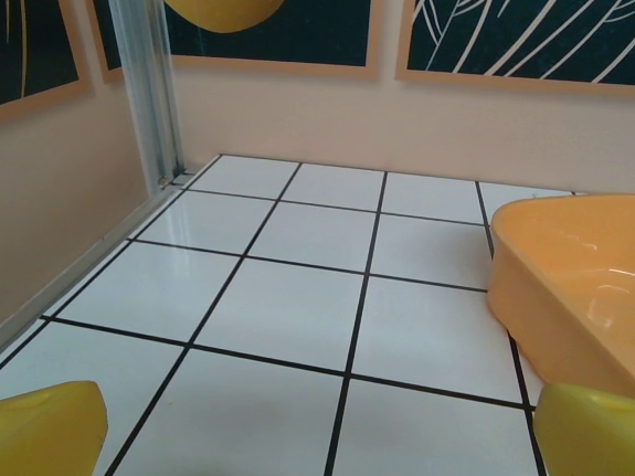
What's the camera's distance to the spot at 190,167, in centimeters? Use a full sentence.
Seen from the camera, the spot at 190,167 lies at a depth of 55.0 centimeters.

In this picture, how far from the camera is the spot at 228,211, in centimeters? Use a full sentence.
The range from the camera to the spot at 228,211 is 41.4 centimeters.

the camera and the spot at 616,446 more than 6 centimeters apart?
Yes.

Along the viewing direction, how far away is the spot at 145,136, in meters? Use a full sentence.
The spot at 145,136 sits 0.493 meters from the camera.

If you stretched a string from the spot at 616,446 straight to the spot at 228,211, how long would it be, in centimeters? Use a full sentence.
The segment joining the spot at 616,446 and the spot at 228,211 has a length of 37.3 centimeters.

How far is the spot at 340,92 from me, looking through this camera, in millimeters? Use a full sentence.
The camera is separated from the spot at 340,92 by 468 millimeters.

